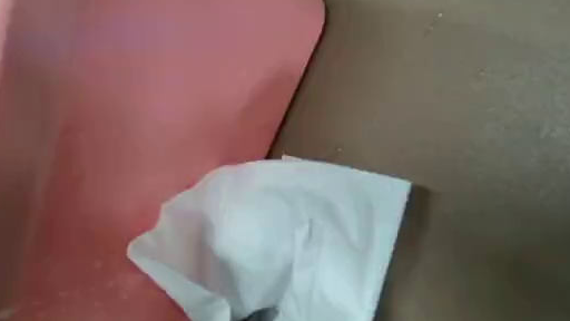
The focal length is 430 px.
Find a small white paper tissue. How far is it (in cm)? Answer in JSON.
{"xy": [293, 237], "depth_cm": 14.6}
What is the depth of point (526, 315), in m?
0.112
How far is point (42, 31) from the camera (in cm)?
8.3
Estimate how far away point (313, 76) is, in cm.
15.3
